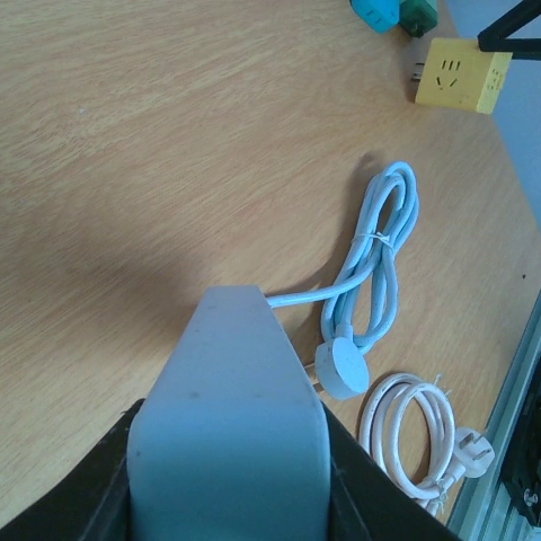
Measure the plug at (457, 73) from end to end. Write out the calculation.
Physical span ≈ 7.1 cm
Opposite edges: (424, 66), (502, 84)
Apparent span = √((502 − 424)² + (84 − 66)²) = 80 px
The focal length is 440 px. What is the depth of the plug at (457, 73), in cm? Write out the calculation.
Depth = focal length × physical span / apparent span = 440 × 7.1 / 80 = 39.0 cm
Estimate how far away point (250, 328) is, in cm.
11.5
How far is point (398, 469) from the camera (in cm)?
30.9
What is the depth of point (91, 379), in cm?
20.8
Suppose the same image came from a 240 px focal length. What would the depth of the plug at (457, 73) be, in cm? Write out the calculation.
Depth = focal length × physical span / apparent span = 240 × 7.1 / 80 = 21.3 cm
